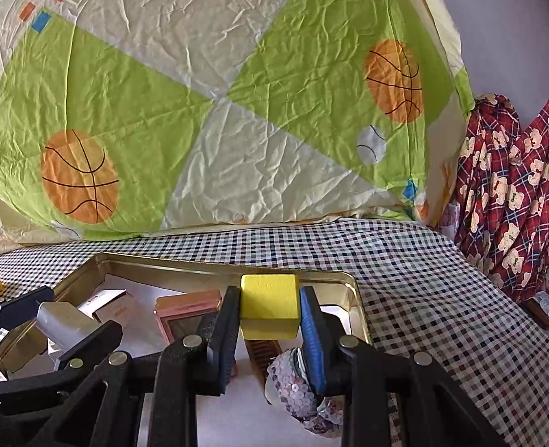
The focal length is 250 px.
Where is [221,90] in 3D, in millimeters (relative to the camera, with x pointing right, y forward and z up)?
(-73, 313, 188)

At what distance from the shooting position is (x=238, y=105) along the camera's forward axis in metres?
0.327

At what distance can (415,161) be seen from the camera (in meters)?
0.408

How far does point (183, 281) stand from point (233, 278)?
0.185ft

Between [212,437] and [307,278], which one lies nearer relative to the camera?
[212,437]

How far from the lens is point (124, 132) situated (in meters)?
0.298

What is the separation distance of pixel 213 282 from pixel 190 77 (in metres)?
0.277

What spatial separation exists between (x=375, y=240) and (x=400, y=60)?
0.328 metres

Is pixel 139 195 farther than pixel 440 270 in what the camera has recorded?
Yes

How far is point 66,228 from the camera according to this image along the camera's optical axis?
13.16 inches

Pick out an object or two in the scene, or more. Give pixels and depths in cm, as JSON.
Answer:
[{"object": "sequined pouch", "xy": [302, 388], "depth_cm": 11.5}, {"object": "yellow block", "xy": [270, 307], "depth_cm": 11.3}]

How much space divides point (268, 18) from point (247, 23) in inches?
1.34

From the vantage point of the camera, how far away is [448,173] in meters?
0.492

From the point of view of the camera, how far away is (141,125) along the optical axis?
30.2cm

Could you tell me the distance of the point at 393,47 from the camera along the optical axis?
0.329m

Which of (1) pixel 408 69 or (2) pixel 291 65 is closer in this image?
(2) pixel 291 65

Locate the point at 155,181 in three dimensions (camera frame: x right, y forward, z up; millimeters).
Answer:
(-175, 337, 63)

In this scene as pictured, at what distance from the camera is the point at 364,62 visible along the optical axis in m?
0.338
